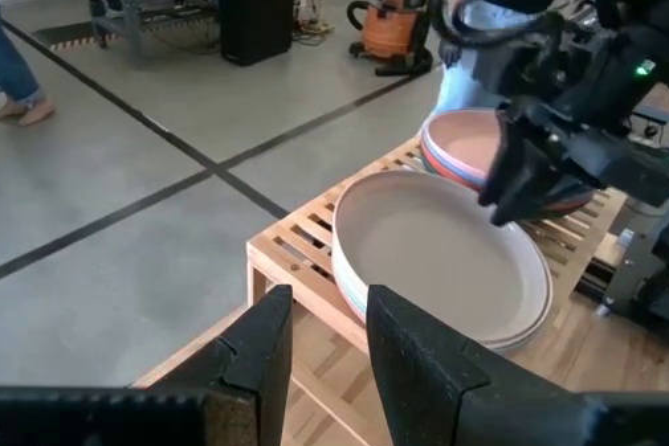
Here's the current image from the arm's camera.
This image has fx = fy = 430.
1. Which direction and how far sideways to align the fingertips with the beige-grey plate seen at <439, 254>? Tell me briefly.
Maybe 12.5 centimeters to the right.
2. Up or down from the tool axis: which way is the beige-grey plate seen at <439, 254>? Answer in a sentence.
Move down.
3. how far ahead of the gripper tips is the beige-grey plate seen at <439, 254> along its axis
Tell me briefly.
27.7 centimeters forward.
